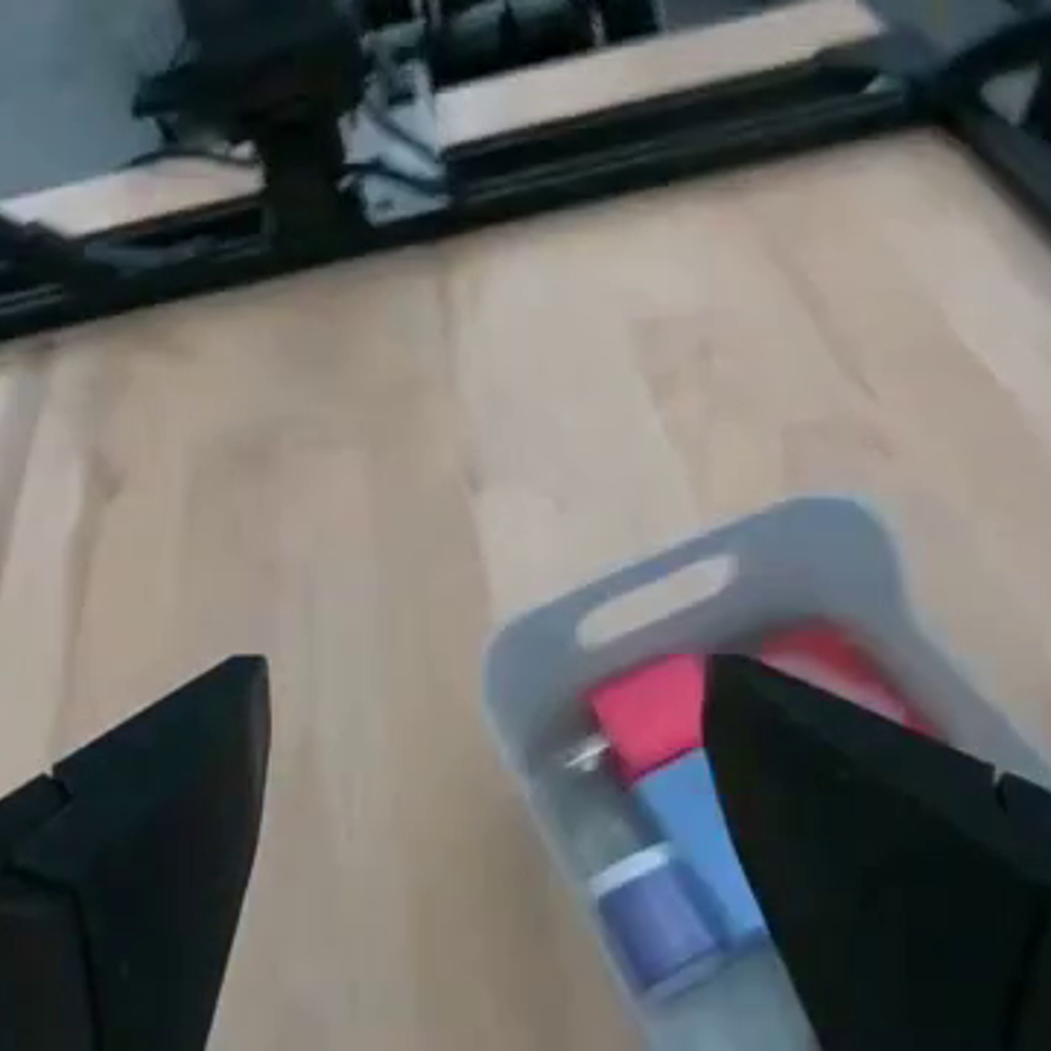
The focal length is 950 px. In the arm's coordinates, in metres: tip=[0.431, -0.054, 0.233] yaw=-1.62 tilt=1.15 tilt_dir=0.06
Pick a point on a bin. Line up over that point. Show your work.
Bin: pixel (827, 570)
Going straight down, the gripper lands: below the picture
Offset right in the picture ≈ 0.098 m
Offset up in the picture ≈ 0.146 m
Picture right, in the arm's axes = (cos(yaw), sin(yaw)) = (cos(-1.62), sin(-1.62)) = (-0.049, -0.999)
Picture up, in the arm's axes = (-sin(yaw), cos(yaw)) = (0.999, -0.049)
Move = offset right × picture right + offset up × picture up = 0.098 × (-0.049, -0.999) + 0.146 × (0.999, -0.049) = (0.141, -0.105) m
Goal = tip + move = (0.431, -0.054) + (0.141, -0.105) = (0.572, -0.159) m
Length of the move = √(0.141² + (-0.105)²) = 0.176 m
Lined up already (within 0.02 m)? 0.176 ≥ 0.02, so no
